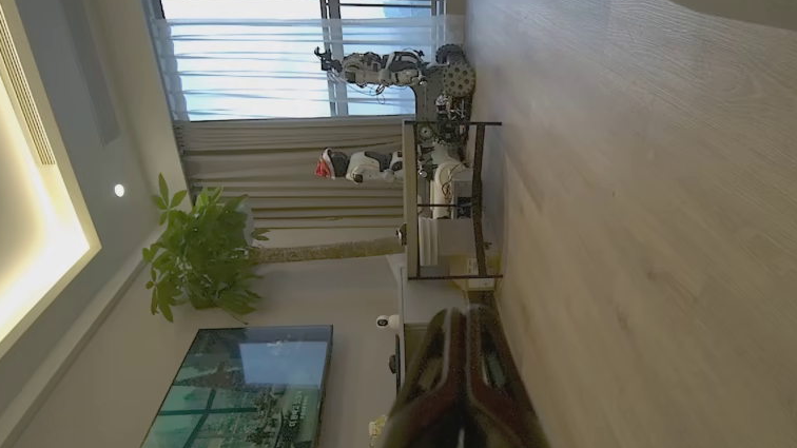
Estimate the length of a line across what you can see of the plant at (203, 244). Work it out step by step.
Real size ≈ 79.5 cm
Endpoints: (197, 307), (210, 188)
Apparent size = √((210 − 197)² + (307 − 188)²) = 120 px
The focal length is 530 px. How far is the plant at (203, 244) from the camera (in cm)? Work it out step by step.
Depth = focal length × real size / apparent size = 530 × 79.5 / 120 = 351.1 cm
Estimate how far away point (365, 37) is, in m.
3.61
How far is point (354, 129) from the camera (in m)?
3.82
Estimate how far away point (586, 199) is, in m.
1.38
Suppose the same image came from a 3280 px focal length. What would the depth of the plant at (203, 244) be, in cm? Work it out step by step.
Depth = focal length × real size / apparent size = 3280 × 79.5 / 120 = 2173.0 cm
